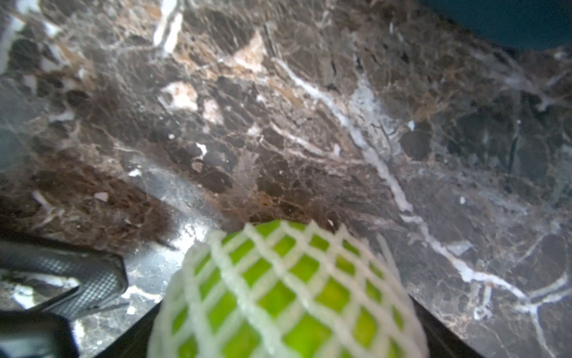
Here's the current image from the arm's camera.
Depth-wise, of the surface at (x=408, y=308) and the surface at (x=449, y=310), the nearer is the surface at (x=408, y=308).
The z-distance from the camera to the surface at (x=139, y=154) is 9.3 centimetres.
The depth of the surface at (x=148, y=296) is 10.7 centimetres.
